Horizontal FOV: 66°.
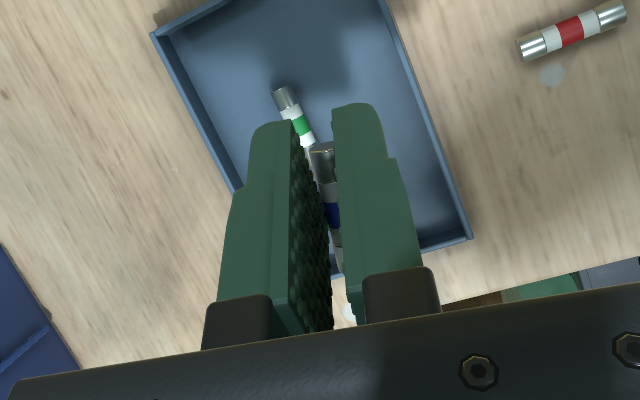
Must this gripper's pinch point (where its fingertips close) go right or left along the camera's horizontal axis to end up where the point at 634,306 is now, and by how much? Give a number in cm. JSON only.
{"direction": "right", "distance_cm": 3.6}

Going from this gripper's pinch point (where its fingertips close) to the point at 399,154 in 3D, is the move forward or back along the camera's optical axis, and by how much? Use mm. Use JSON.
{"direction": "forward", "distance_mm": 95}

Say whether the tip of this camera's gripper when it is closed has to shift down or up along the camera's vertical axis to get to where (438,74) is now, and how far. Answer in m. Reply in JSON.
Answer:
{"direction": "up", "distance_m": 0.046}

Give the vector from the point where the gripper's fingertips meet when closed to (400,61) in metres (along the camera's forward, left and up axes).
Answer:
(0.069, -0.030, 0.048)

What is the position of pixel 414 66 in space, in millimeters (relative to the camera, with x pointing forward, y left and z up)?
(213, -41, 58)

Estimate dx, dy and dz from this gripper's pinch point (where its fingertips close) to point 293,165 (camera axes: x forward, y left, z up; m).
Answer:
(-0.023, 0.008, -0.001)

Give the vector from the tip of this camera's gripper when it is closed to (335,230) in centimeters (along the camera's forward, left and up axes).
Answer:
(0.8, -0.2, -1.7)

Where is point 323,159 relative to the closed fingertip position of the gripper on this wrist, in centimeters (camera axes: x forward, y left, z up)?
(0.0, 0.1, 0.2)

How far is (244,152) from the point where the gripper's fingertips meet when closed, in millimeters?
118

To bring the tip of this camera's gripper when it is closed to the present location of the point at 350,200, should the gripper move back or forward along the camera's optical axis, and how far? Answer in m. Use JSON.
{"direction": "back", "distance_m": 0.037}

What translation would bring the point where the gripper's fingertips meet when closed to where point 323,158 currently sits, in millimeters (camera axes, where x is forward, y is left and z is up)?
(-1, 1, 3)

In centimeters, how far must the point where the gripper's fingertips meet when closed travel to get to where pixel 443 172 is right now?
9.6

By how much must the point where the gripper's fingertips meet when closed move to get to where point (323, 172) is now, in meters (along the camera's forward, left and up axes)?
(0.001, 0.001, -0.001)

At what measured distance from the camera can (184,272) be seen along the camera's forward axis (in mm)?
280

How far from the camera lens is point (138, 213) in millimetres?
271

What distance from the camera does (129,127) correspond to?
25.2 centimetres

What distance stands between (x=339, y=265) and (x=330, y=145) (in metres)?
0.036

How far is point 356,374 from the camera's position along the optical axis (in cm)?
6.3
